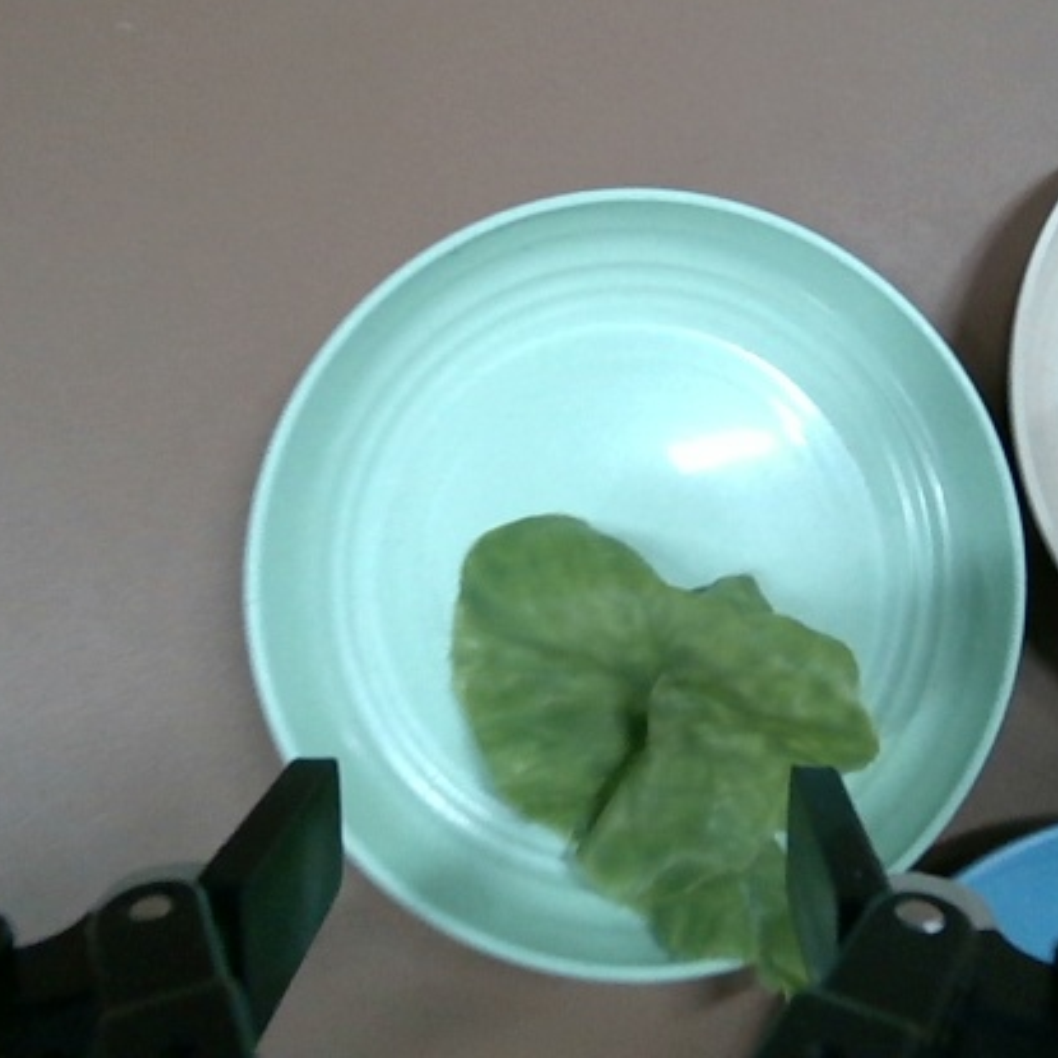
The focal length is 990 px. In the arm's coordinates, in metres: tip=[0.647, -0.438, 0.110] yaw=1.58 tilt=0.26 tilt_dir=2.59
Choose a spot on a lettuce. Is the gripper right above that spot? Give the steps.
Lettuce: pixel (648, 727)
Spot straight below the gripper: (537, 743)
Gap right in the image ≈ 0.027 m
Gap up in the image ≈ 0.005 m
Image right, in the arm's axes = (cos(yaw), sin(yaw)) = (cos(1.58), sin(1.58)) = (-0.009, 1.000)
Image up, in the arm's axes = (-sin(yaw), cos(yaw)) = (-1.000, -0.009)
Move = gap right * image right + gap up * image up = 0.027 * (-0.009, 1.000) + 0.005 * (-1.000, -0.009) = (-0.005, 0.027) m
New position = tip + move = (0.647, -0.438) + (-0.005, 0.027) = (0.642, -0.411) m
Length of the move = sqrt((-0.005)^2 + 0.027^2) = 0.027 m
Lined up (within 0.02 m)? 0.027 >= 0.02, so no
